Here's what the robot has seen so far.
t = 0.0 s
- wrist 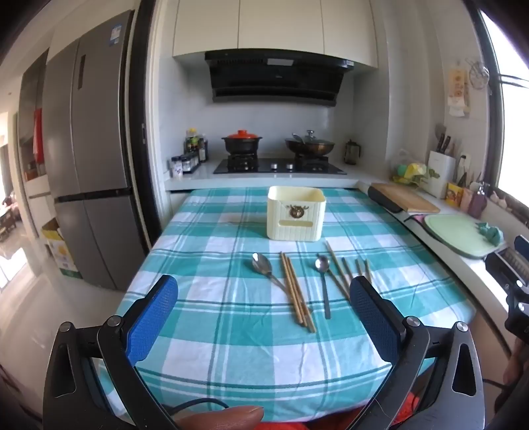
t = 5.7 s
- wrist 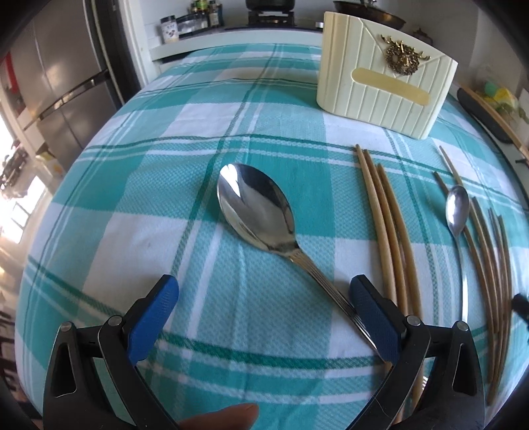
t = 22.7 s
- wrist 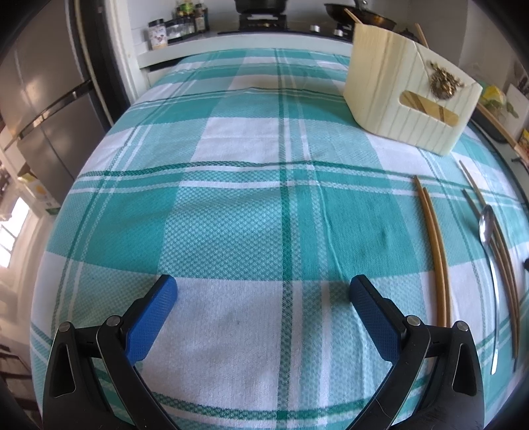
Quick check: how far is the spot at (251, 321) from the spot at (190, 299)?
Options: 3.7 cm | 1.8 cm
3.7 cm
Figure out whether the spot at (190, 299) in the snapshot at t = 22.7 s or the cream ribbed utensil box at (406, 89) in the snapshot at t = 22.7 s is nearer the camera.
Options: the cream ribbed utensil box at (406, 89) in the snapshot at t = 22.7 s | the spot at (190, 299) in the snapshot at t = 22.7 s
the spot at (190, 299) in the snapshot at t = 22.7 s
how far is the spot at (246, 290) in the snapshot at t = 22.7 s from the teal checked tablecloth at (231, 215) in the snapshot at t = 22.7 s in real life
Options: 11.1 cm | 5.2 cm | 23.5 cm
5.2 cm
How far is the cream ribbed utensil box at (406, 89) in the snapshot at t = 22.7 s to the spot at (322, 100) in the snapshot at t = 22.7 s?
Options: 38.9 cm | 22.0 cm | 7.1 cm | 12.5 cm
12.5 cm
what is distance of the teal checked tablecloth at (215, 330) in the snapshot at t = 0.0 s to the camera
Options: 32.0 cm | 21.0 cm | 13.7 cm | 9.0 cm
32.0 cm
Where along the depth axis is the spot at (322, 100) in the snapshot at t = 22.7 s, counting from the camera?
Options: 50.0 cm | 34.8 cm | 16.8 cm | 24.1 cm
24.1 cm
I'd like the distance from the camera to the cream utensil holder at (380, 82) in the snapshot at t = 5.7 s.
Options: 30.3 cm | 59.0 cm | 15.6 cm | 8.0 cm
15.6 cm
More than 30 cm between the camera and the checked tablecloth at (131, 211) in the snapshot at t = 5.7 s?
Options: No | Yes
No
